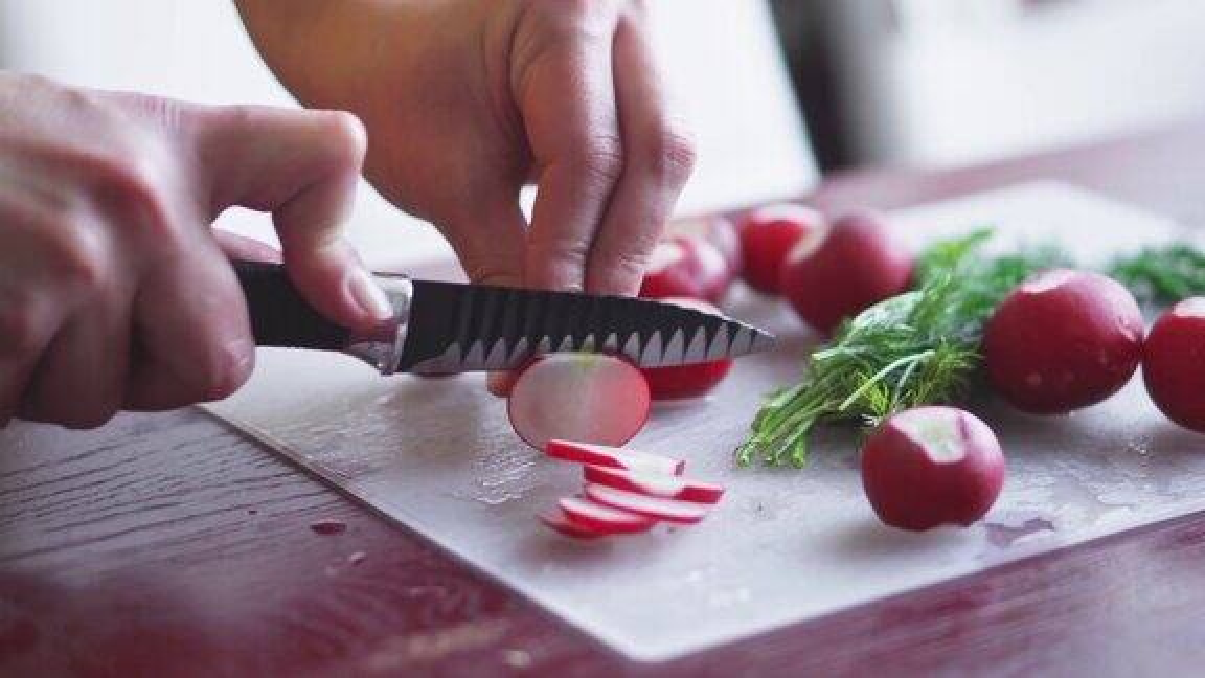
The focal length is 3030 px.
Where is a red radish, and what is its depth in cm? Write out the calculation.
Position in the image: (1063, 342)
Endpoints: (988, 375), (1137, 308)
Size in pixels = √((1137 - 988)² + (375 - 308)²) = 163 px
True size ≈ 4.2 cm
Depth = focal length · true size / size in pixels = 3030 · 4.2 / 163 = 78.1 cm
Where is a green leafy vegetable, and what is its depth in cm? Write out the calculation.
Position in the image: (896, 348)
Endpoints: (741, 461), (1059, 252)
Size in pixels = √((1059 - 741)² + (461 - 252)²) = 381 px
True size ≈ 9.9 cm
Depth = focal length · true size / size in pixels = 3030 · 9.9 / 381 = 78.7 cm
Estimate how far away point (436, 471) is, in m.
0.762
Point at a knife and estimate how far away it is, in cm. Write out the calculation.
Position in the image: (490, 325)
Endpoints: (252, 312), (770, 337)
Size in pixels = √((770 - 252)² + (337 - 312)²) = 519 px
True size ≈ 13.0 cm
Depth = focal length · true size / size in pixels = 3030 · 13.0 / 519 = 75.9 cm
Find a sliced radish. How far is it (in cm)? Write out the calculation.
Position in the image: (578, 400)
Endpoints: (507, 402), (649, 398)
Size in pixels = √((649 - 507)² + (402 - 398)²) = 142 px
True size ≈ 3.6 cm
Depth = focal length · true size / size in pixels = 3030 · 3.6 / 142 = 76.8 cm
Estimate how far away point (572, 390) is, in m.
0.761
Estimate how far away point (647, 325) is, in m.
0.770
